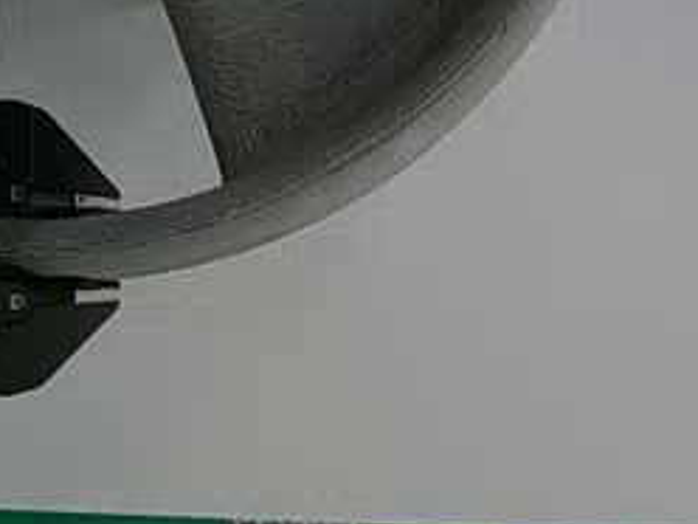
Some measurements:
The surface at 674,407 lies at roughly 11.9 inches from the camera.
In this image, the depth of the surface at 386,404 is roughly 12.3 inches.
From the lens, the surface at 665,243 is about 11.5 inches away.
